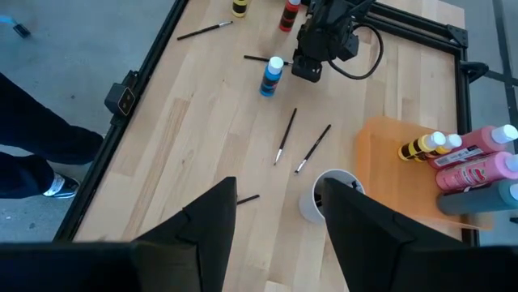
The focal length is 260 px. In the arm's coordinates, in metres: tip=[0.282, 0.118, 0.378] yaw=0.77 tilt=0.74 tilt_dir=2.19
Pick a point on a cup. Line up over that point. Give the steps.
Cup: pixel (312, 211)
Spot straight below the gripper: (234, 232)
Error right in the picture ≈ 0.119 m
Error up in the picture ≈ 0.029 m
Picture right, in the arm's axes = (cos(yaw), sin(yaw)) = (cos(0.77), sin(0.77)) = (0.718, 0.696)
Picture up, in the arm's axes = (-sin(yaw), cos(yaw)) = (-0.696, 0.718)
Move = error right * picture right + error up * picture up = 0.119 * (0.718, 0.696) + 0.029 * (-0.696, 0.718) = (0.065, 0.104) m
Goal = tip + move = (0.282, 0.118) + (0.065, 0.104) = (0.347, 0.222) m
Distance to move = sqrt(0.065^2 + 0.104^2) = 0.123 m
Lined up to begin with (within 0.02 m)? 0.123 >= 0.02, so no
